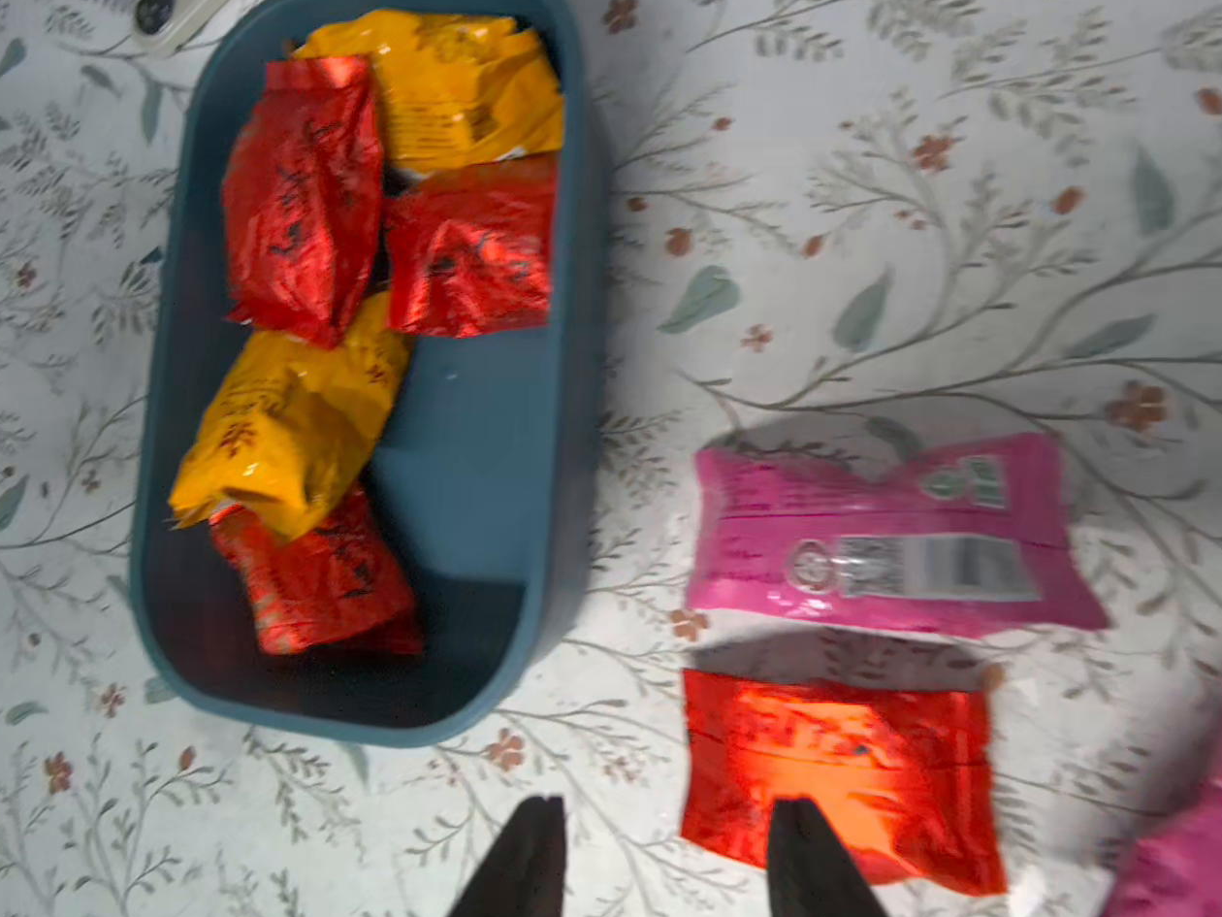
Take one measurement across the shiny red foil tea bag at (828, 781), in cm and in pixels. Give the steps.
Actual size ≈ 9.5 cm
Opposite edges: (692, 771), (989, 795)
Size in the image = √((989 − 692)² + (795 − 771)²) = 298 px
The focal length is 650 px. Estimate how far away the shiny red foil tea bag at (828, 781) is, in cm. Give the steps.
Depth = focal length × actual size ÷ size in the image = 650 × 9.5 ÷ 298 = 20.7 cm
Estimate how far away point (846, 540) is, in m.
0.183
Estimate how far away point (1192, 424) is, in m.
0.208
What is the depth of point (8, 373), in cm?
36.1
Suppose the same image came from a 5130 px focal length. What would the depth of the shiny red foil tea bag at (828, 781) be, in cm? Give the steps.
Depth = focal length × actual size ÷ size in the image = 5130 × 9.5 ÷ 298 = 163.5 cm
